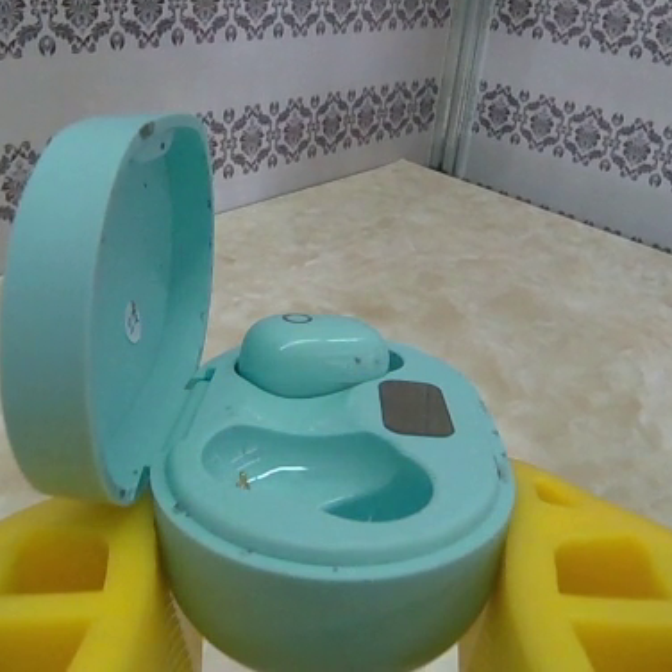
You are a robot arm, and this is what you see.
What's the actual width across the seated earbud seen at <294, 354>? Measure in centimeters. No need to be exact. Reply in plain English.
The span of the seated earbud seen at <294, 354> from edge to edge is 1 cm.
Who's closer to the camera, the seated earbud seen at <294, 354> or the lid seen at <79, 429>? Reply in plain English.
In this photo, of the seated earbud seen at <294, 354> and the lid seen at <79, 429>, the one closer to the camera is the lid.
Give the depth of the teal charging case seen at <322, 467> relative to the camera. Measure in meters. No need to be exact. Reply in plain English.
The teal charging case seen at <322, 467> has a depth from the camera of 0.08 m.
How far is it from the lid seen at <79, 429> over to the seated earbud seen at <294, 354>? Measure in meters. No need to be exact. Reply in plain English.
The distance from the lid seen at <79, 429> to the seated earbud seen at <294, 354> is 0.04 m.
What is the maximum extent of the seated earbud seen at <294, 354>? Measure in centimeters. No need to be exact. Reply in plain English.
The actual length of the seated earbud seen at <294, 354> is close to 2 cm.
